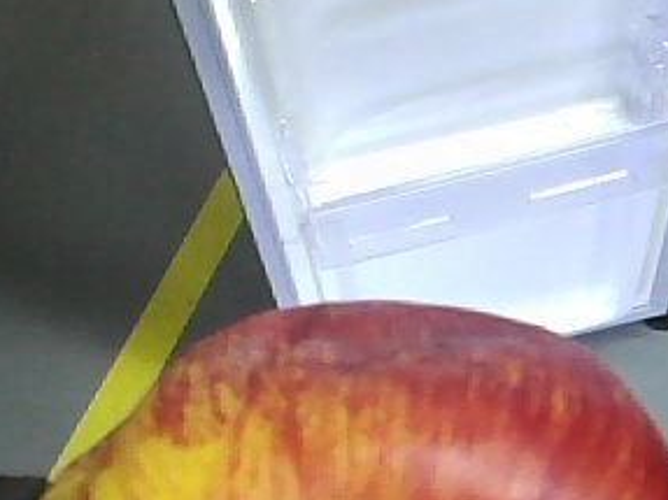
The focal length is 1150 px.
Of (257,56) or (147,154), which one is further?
(147,154)

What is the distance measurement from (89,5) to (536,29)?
0.973 meters

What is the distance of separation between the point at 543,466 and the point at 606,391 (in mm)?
15

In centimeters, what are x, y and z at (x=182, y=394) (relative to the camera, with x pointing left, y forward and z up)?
(1.4, 10.5, -1.3)

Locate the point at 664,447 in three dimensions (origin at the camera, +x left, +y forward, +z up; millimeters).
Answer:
(-31, 106, -19)

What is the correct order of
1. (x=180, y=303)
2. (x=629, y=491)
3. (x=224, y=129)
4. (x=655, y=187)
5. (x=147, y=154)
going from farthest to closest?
(x=147, y=154)
(x=180, y=303)
(x=655, y=187)
(x=224, y=129)
(x=629, y=491)

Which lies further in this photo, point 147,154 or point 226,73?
point 147,154

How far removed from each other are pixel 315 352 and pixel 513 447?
0.078 feet

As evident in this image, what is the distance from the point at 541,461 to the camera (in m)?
0.093

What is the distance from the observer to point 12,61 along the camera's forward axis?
61.94 inches

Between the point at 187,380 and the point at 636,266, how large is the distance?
3.346 feet

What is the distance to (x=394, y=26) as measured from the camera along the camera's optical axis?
2.450 feet

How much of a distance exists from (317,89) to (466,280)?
0.319 meters

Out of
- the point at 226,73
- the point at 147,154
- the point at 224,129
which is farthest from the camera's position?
the point at 147,154

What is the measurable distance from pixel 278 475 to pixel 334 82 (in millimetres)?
696

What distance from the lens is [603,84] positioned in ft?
2.763

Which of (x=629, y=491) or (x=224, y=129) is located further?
(x=224, y=129)

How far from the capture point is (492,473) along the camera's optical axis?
0.092 metres

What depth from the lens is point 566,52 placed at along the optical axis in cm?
80.5

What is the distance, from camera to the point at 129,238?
139.2 cm

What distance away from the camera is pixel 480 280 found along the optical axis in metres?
1.042

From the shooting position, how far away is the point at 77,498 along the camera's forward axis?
0.101 meters

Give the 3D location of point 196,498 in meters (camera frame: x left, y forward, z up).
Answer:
(0.011, 0.094, -0.020)
